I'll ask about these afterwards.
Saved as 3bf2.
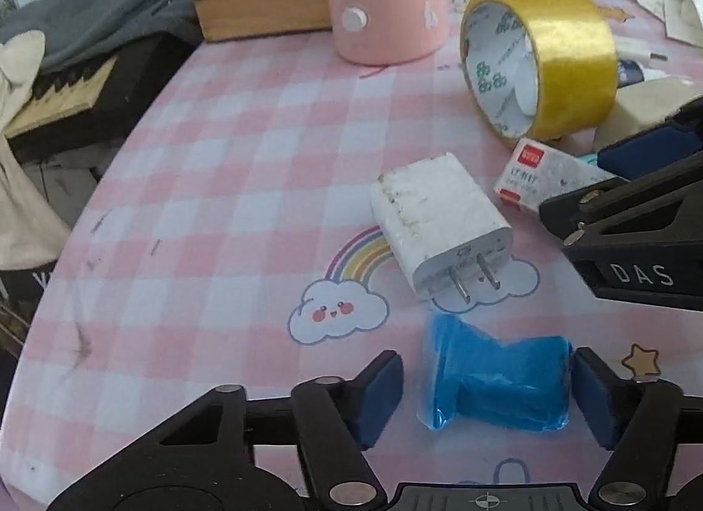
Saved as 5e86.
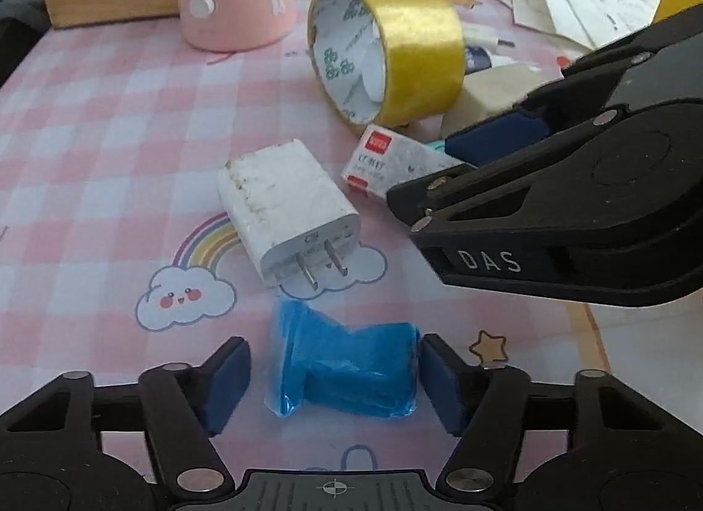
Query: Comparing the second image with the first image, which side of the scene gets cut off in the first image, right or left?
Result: Right
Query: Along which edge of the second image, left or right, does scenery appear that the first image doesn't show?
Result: Right
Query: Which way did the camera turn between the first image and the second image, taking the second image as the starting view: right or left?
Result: Left
